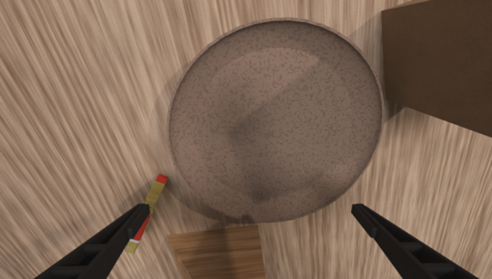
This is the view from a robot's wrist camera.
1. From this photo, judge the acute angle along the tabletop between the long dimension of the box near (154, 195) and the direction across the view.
63°
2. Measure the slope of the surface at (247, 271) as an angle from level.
90°
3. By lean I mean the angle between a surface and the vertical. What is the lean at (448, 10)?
0°
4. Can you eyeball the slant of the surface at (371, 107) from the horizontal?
42°
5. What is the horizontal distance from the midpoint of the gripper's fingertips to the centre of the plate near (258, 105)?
2.7 cm
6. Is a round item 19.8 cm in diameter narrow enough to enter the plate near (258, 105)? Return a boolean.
False
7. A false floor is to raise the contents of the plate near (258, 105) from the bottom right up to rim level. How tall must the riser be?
1.2 cm
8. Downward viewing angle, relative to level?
66°
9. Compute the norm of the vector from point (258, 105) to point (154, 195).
8.9 cm
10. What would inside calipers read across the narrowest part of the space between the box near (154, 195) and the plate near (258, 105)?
1.5 cm
